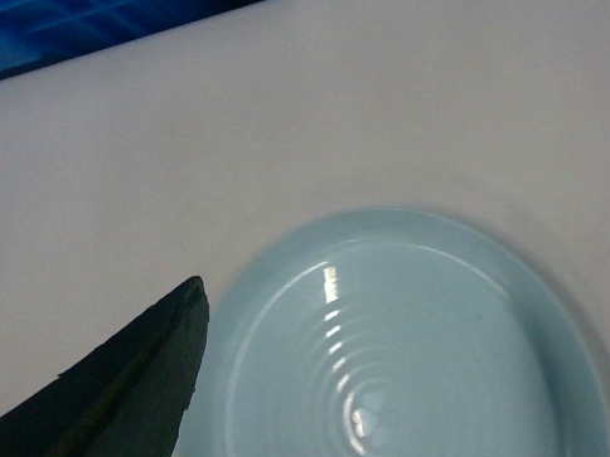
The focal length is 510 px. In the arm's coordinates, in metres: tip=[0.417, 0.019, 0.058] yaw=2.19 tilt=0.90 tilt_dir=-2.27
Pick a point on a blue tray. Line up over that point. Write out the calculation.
Blue tray: pixel (400, 353)
Where the gripper would land: (486, 333)
Error right in the image: about -0.039 m
Error up in the image: about -0.009 m
Image right, in the arm's axes = (cos(yaw), sin(yaw)) = (cos(2.19), sin(2.19)) = (-0.580, 0.814)
Image up, in the arm's axes = (-sin(yaw), cos(yaw)) = (-0.814, -0.580)
Move = error right * image right + error up * image up = -0.039 * (-0.580, 0.814) + (-0.009) * (-0.814, -0.580) = (0.030, -0.027) m
New position = tip + move = (0.417, 0.019) + (0.030, -0.027) = (0.447, -0.008) m
Length of the move = sqrt(0.030^2 + (-0.027)^2) = 0.040 m
Lined up before the move (within 0.02 m)? 0.040 >= 0.02, so no
